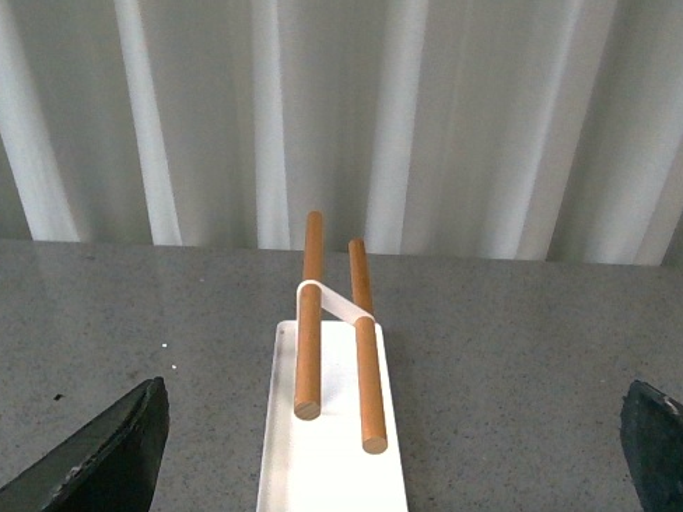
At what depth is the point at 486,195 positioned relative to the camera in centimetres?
73.4

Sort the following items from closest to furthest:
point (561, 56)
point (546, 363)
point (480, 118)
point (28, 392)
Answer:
point (28, 392), point (546, 363), point (561, 56), point (480, 118)

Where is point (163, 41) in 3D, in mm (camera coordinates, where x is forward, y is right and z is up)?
(594, -187, 224)

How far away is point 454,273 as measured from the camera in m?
0.708

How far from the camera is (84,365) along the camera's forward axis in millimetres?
516

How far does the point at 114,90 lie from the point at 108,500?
0.676 metres

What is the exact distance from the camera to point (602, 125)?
691mm

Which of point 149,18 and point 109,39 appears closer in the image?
point 149,18

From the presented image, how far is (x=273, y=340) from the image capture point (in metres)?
0.562

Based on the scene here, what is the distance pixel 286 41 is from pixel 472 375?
1.272ft

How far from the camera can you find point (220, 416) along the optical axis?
1.529 ft

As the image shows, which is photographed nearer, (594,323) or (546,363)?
(546,363)

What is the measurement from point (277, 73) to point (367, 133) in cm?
13.3

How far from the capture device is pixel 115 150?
711 mm

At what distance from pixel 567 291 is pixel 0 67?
2.272 feet

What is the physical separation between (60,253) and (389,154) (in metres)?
0.431

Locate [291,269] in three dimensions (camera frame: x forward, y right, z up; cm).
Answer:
(69.5, -6.1, -1.7)

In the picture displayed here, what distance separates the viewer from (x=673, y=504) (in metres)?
0.084

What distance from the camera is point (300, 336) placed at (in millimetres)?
354

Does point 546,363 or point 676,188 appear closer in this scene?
point 546,363

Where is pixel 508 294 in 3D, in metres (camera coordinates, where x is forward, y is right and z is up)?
(0.668, 0.200, -0.046)

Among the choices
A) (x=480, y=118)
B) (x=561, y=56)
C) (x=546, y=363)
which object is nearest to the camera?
(x=546, y=363)

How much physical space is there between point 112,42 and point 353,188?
0.325 m
